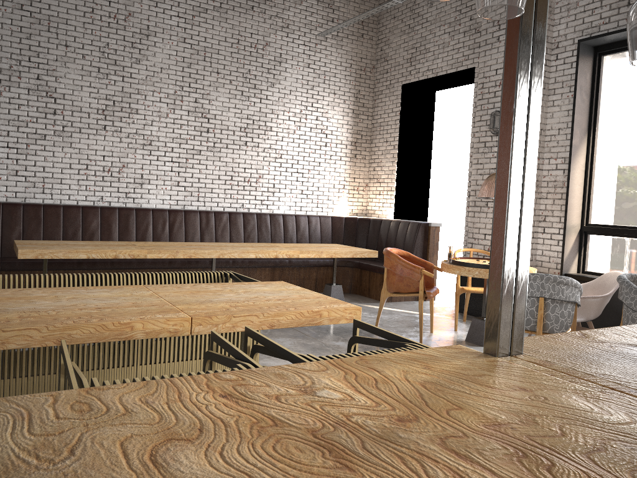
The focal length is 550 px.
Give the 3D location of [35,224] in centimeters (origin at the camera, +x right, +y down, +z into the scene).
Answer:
(-341, -4, 666)

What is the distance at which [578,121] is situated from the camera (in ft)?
20.7

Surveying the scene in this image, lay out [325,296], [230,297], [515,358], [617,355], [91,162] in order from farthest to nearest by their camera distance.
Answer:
[91,162]
[325,296]
[230,297]
[617,355]
[515,358]

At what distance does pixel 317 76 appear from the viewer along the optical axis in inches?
358

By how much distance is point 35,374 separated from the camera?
3.39 meters

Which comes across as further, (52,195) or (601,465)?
(52,195)

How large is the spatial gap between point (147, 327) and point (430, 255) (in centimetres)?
600

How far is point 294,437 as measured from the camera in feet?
2.30

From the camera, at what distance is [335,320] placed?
3.08 meters

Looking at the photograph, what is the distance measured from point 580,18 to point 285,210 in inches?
192

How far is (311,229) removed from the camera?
28.3ft

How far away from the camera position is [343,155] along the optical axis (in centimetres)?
946

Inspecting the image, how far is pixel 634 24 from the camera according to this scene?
1.16 metres

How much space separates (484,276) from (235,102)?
487cm

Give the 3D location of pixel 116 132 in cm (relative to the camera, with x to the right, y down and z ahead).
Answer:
(-276, -131, 755)

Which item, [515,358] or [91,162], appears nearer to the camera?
[515,358]

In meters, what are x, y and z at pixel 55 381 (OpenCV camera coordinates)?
(-1.65, 0.96, 3.45)

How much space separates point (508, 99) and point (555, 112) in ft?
19.8

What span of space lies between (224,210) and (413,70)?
146 inches

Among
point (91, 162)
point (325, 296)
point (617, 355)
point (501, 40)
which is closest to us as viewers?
point (617, 355)

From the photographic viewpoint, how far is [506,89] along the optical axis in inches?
45.0

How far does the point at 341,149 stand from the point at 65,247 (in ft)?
16.8

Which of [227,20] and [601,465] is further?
[227,20]
